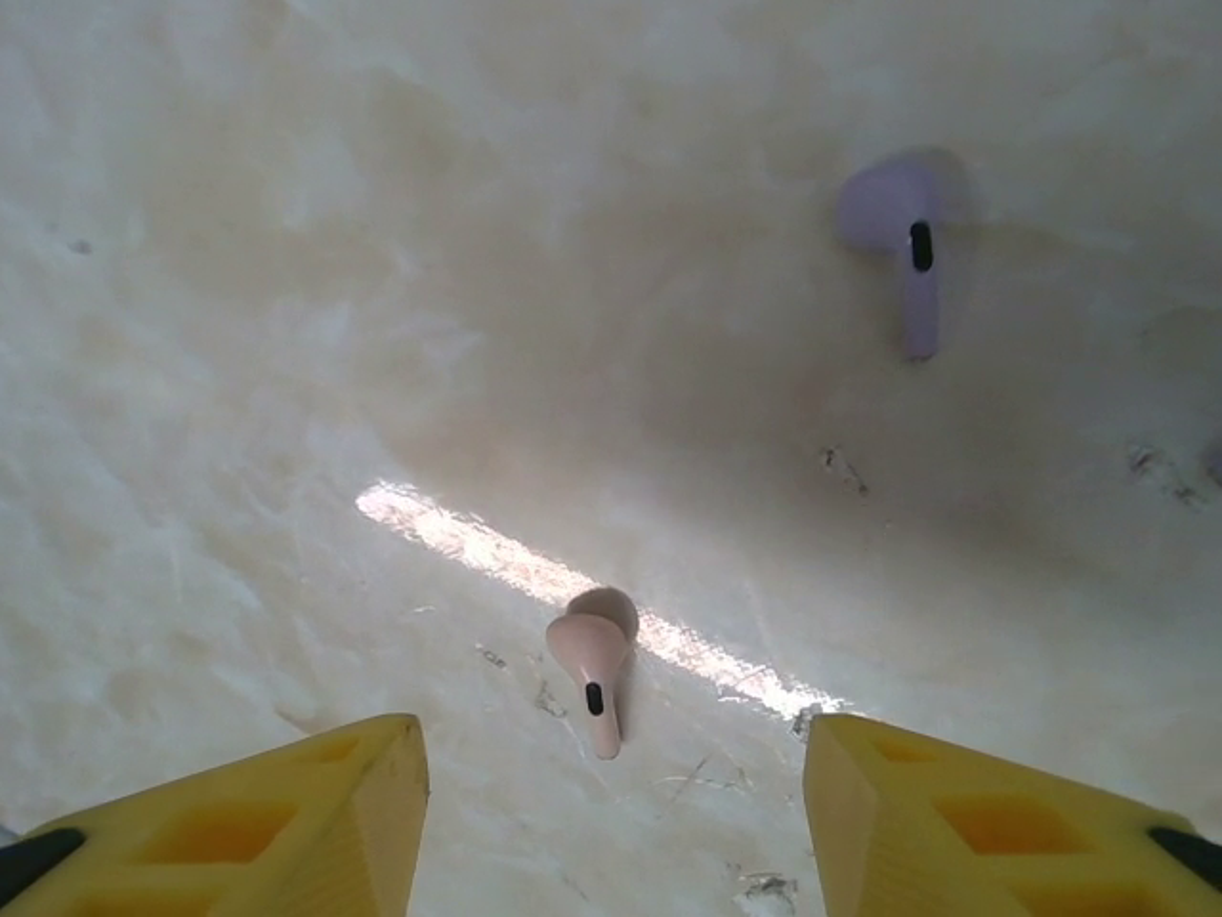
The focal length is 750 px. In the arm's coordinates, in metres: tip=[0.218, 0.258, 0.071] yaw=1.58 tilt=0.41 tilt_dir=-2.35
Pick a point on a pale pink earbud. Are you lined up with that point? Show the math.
Pale pink earbud: at (587, 644)
Going straight down, the gripper lands at: (701, 594)
Offset right in the picture ≈ -0.021 m
Offset up in the picture ≈ -0.010 m
Picture right, in the arm's axes = (cos(yaw), sin(yaw)) = (cos(1.58), sin(1.58)) = (-0.009, 1.000)
Picture up, in the arm's axes = (-sin(yaw), cos(yaw)) = (-1.000, -0.009)
Move = offset right × picture right + offset up × picture up = -0.021 × (-0.009, 1.000) + (-0.010) × (-1.000, -0.009) = (0.010, -0.021) m
Target = tip + move = (0.218, 0.258) + (0.010, -0.021) = (0.228, 0.237) m
Distance to move = √(0.010² + (-0.021)²) = 0.023 m
Lined up (within 0.02 m)? 0.023 ≥ 0.02, so no
